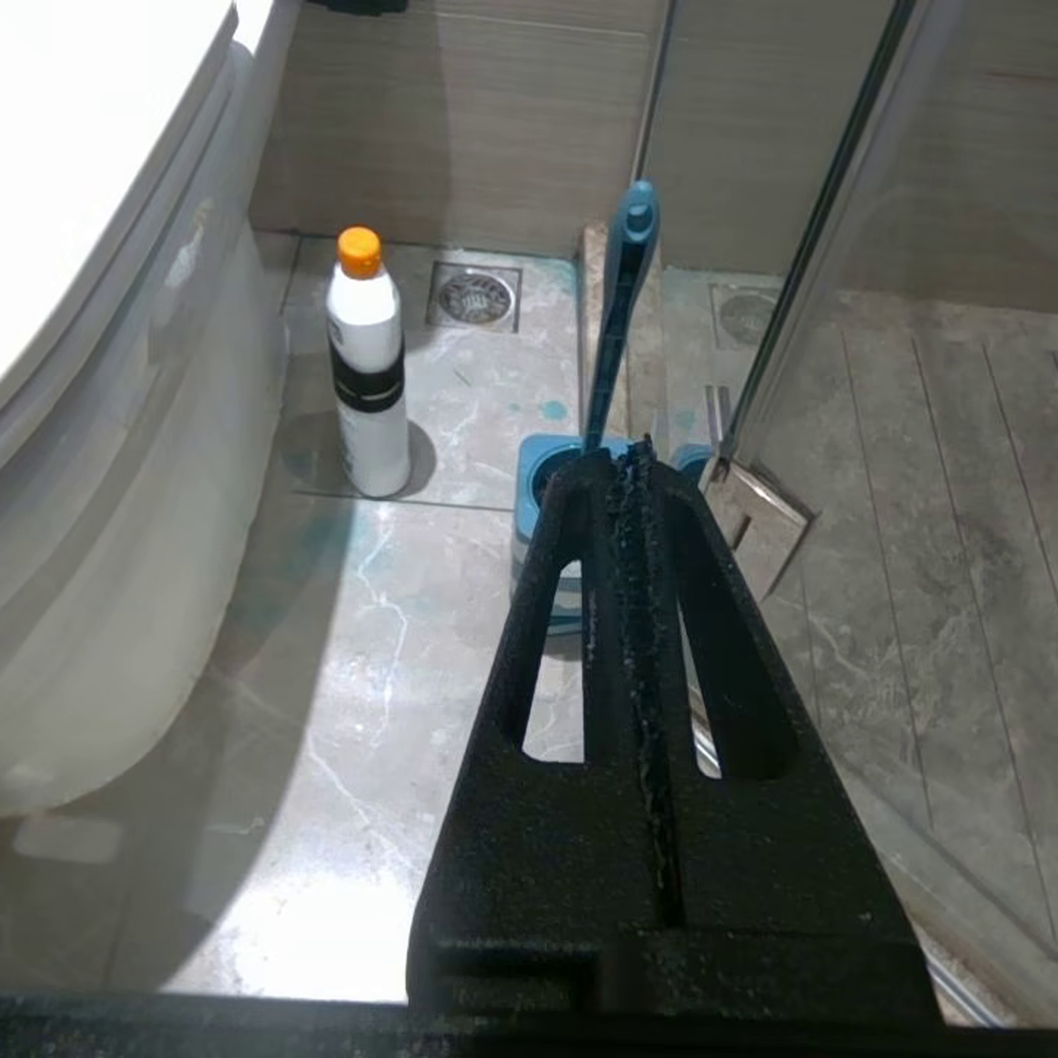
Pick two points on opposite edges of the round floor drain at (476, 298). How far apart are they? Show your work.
Physical size ≈ 8.4 cm
Opposite edges: (438, 291), (512, 306)
Size in pixels = √((512 − 438)² + (306 − 291)²) = 76 px
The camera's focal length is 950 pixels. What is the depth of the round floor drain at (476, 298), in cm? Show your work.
Depth = focal length × physical size ÷ size in pixels = 950 × 8.4 ÷ 76 = 105.0 cm
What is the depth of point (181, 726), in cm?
76.7
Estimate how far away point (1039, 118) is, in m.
0.324
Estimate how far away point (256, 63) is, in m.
0.594
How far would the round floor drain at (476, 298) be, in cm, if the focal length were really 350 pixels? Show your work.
Depth = focal length × physical size ÷ size in pixels = 350 × 8.4 ÷ 76 = 38.7 cm
